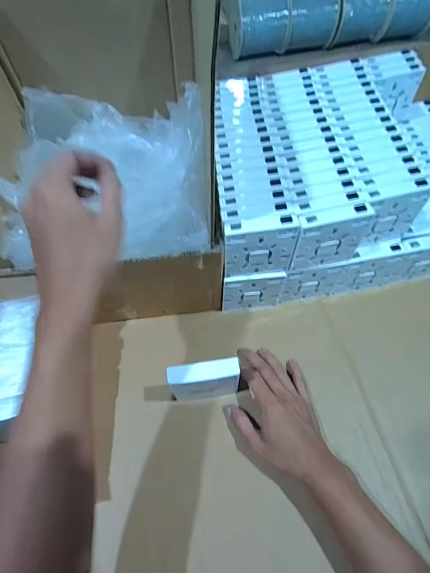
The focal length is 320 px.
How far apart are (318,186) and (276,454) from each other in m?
0.321

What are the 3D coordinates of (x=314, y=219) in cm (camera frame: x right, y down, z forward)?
(11.3, -7.6, 38.2)

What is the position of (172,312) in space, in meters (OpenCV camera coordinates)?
(-0.069, 0.043, 0.491)

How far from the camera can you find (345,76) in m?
0.536

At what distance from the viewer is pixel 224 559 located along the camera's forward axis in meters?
0.368

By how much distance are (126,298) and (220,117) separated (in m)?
0.301

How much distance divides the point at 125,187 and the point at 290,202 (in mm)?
220

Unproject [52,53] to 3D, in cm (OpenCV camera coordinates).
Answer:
(-22.8, -32.3, 44.6)

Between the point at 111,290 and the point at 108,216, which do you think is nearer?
the point at 108,216

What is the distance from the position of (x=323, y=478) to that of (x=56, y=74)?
63.0 centimetres

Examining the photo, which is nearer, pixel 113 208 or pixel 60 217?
pixel 60 217

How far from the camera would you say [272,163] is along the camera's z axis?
43.2 cm

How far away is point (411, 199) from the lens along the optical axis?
0.413m

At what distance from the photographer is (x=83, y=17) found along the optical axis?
0.428m

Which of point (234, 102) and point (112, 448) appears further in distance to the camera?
point (234, 102)

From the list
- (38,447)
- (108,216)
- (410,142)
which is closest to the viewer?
(38,447)

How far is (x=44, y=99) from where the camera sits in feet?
1.551

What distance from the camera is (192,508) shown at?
363 millimetres

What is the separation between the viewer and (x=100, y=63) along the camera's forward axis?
468 mm

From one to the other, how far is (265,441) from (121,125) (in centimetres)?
50.1

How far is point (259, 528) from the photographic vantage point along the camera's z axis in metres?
0.387

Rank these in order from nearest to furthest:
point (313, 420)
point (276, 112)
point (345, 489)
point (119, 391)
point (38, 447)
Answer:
point (38, 447)
point (345, 489)
point (313, 420)
point (119, 391)
point (276, 112)

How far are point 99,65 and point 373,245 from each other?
0.472 m
